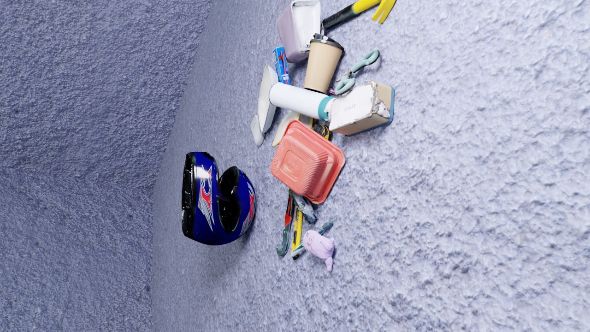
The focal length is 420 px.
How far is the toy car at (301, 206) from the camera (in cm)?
110.7
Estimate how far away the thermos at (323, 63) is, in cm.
110.6
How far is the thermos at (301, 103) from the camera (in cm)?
110.4
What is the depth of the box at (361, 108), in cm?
94.7
